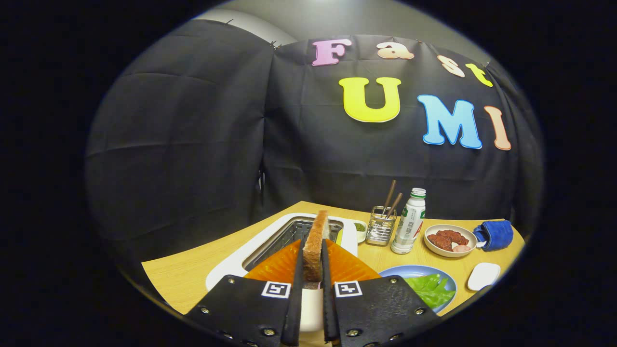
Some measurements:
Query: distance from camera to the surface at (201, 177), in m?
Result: The surface at (201, 177) is at a depth of 0.642 m.
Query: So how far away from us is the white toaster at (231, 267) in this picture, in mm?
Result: The distance between the lens and the white toaster at (231, 267) is 119 mm.
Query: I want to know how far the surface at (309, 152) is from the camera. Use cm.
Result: The surface at (309, 152) is at a depth of 83.9 cm.
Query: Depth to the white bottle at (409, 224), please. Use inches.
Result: Looking through the camera, the white bottle at (409, 224) is about 13.1 in away.
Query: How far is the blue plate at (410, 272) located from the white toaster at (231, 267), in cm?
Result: The 3D distance between the blue plate at (410, 272) and the white toaster at (231, 267) comes to 35.7 cm.
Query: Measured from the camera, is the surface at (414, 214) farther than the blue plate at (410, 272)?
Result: yes
